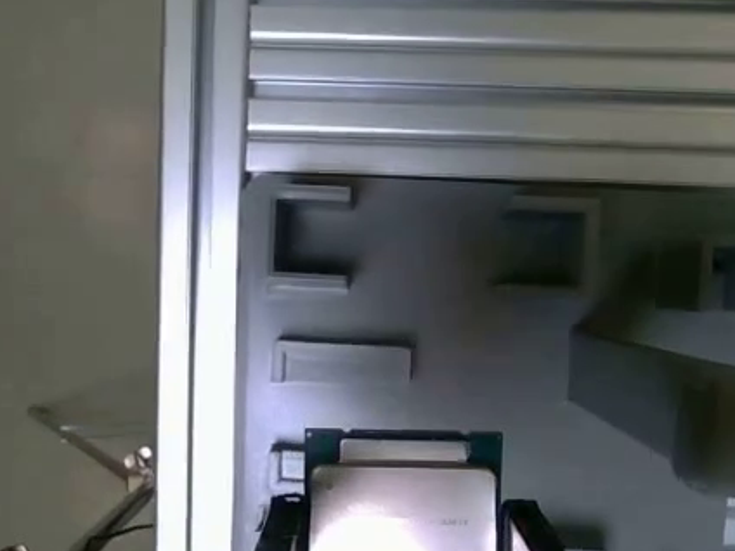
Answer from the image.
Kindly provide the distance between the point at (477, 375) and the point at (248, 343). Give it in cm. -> Roughly 9.8 centimeters.
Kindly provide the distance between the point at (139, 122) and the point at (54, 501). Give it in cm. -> Roughly 63.6 centimeters.
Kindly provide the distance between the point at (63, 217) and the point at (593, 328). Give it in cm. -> Roughly 100.8 centimeters.
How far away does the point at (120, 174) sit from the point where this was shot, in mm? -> Roughly 1101 millimeters.
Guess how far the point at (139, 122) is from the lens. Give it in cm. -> Roughly 110.4 centimeters.
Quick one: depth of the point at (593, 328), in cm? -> Roughly 28.9 centimeters.
